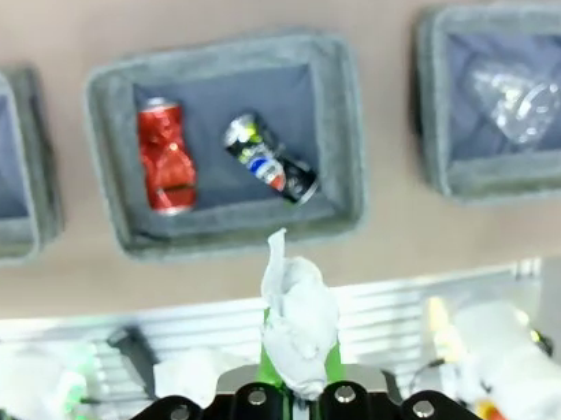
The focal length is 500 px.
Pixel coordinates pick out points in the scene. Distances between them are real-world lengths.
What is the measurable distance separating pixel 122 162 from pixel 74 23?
0.177 metres

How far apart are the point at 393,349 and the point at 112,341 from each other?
490mm

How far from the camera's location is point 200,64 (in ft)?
1.804

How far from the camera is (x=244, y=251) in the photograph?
0.550 meters

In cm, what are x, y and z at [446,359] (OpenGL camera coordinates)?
(29.4, -26.1, -82.6)

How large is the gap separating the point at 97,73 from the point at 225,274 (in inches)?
11.89

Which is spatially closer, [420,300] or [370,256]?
[370,256]

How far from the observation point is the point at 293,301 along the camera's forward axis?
12.7 centimetres

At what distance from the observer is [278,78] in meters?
0.563

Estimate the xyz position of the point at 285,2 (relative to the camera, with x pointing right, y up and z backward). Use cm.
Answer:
(0.7, 23.8, -54.2)

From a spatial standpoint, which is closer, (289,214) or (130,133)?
(130,133)

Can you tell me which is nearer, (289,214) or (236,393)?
(236,393)

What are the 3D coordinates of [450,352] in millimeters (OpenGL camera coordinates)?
(295, -244, -812)

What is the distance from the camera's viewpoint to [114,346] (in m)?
0.797

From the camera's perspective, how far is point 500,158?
61.1 cm

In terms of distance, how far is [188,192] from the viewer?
56.8cm

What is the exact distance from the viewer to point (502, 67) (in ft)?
1.886

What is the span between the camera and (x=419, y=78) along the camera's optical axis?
1.841 feet

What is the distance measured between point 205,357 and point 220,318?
8.8 cm

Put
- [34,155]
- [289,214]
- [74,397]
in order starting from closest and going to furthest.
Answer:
[34,155] → [289,214] → [74,397]

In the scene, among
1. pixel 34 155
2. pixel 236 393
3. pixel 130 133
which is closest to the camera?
pixel 236 393

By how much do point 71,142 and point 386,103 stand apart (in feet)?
1.263

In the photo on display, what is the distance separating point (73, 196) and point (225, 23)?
28.3 centimetres
